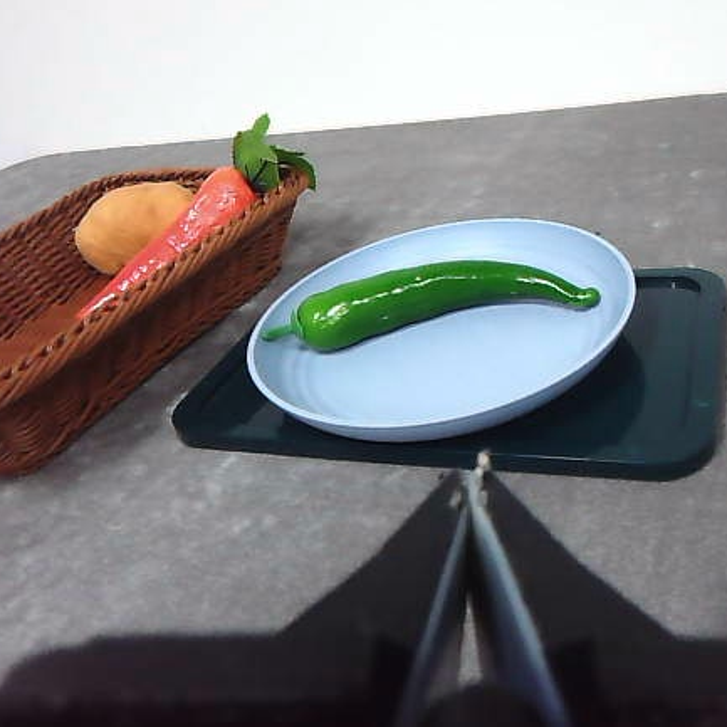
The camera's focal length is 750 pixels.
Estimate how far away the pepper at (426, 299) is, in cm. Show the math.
True size: about 14.7 cm
Opposite edges: (289, 322), (558, 277)
Size in the image = sqrt((558 - 289)^2 + (322 - 277)^2) = 273 px
Distance from the camera = focal length * true size / size in the image = 750 * 14.7 / 273 = 40.4 cm
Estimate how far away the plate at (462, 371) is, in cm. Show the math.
True size: about 19.1 cm
Opposite edges: (252, 378), (633, 283)
Size in the image = sqrt((633 - 252)^2 + (378 - 283)^2) = 393 px
Distance from the camera = focal length * true size / size in the image = 750 * 19.1 / 393 = 36.5 cm
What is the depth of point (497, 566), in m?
0.096
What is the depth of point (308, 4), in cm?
76.8
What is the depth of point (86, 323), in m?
0.370
